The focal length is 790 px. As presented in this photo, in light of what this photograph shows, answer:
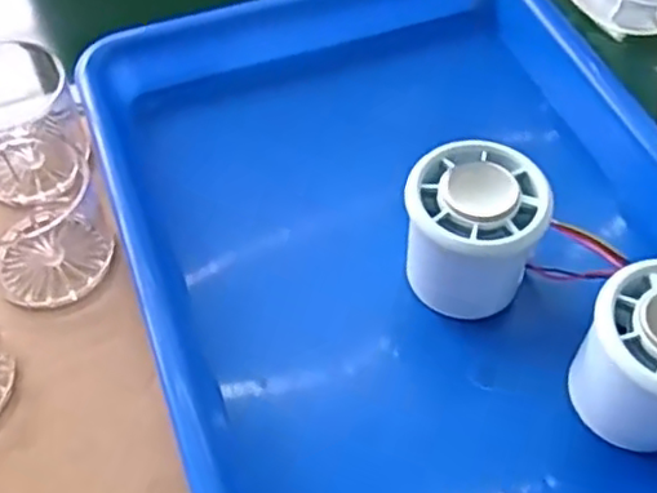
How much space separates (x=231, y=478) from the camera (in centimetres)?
27.8

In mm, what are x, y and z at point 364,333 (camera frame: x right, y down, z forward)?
(15, 37, 336)

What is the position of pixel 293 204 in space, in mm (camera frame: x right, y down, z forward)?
(-17, -21, 387)

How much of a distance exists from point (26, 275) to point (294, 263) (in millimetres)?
122

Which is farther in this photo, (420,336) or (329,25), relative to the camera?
(329,25)

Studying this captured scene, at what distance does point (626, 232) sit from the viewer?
37.6 cm

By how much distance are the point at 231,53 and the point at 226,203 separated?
4.34 inches

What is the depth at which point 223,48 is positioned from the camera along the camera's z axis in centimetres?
43.8

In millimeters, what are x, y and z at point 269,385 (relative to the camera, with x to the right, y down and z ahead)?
(-23, 54, 307)

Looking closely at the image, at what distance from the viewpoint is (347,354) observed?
327 millimetres

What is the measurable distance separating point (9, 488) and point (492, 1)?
1.143 ft

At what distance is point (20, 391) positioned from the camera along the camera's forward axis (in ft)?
1.073

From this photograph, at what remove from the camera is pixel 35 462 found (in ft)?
1.019

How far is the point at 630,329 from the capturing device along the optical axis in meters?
0.278

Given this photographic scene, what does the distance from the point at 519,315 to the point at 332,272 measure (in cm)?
8.5

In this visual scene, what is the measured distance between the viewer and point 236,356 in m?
0.312

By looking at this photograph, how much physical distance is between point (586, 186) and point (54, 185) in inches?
10.41

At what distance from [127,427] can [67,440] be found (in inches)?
0.94

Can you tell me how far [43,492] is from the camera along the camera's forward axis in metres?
0.303

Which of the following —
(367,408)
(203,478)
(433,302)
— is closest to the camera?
(203,478)

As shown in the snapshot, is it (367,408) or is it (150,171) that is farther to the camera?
(150,171)

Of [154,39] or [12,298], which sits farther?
[154,39]

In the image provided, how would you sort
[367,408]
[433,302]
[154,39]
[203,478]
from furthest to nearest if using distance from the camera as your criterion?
[154,39] → [433,302] → [367,408] → [203,478]
